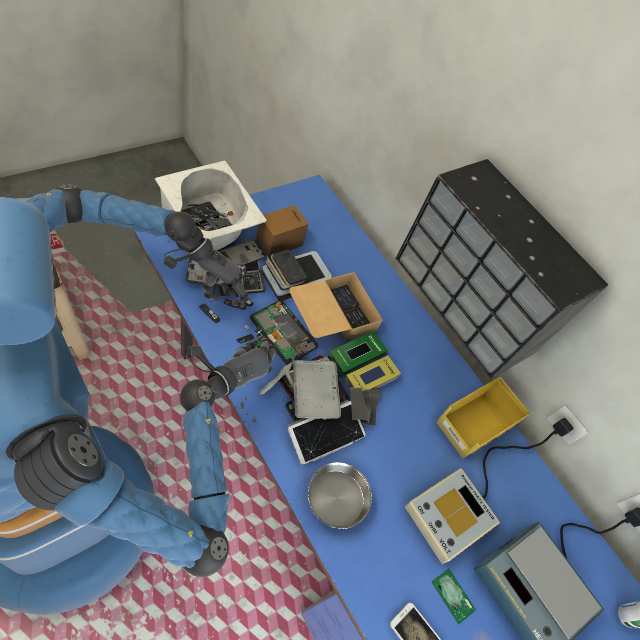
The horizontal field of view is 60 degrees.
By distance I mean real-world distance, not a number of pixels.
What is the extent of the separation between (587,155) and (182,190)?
3.601ft

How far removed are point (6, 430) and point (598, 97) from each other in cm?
117.4

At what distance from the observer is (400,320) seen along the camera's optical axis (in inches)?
63.89

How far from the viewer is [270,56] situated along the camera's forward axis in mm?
1938

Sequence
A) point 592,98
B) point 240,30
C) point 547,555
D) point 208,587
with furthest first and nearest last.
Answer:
1. point 240,30
2. point 208,587
3. point 547,555
4. point 592,98

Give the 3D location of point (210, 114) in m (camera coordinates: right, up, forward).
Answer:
(-0.503, 0.945, 2.544)

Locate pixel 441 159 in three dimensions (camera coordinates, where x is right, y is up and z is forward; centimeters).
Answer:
(31.4, 41.4, 142.8)

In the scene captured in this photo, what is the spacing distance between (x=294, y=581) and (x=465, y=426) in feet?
2.873

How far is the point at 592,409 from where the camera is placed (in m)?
1.308

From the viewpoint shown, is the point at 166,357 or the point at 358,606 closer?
the point at 358,606

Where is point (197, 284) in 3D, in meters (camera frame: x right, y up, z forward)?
(-0.342, 0.099, 1.544)

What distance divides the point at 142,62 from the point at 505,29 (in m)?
1.864

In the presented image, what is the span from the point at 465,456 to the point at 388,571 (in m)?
0.351

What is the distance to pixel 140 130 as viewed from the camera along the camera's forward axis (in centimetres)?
276.4

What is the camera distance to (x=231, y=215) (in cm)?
170.1

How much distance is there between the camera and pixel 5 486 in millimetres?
951

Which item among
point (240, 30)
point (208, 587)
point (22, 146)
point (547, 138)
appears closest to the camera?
point (547, 138)

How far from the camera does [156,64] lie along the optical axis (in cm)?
252.3

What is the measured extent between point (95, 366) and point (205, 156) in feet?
3.999

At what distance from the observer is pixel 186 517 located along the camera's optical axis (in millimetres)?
1013

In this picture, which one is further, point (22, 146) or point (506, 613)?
point (22, 146)

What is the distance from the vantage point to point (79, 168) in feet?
8.785

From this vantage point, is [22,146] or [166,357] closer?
[166,357]
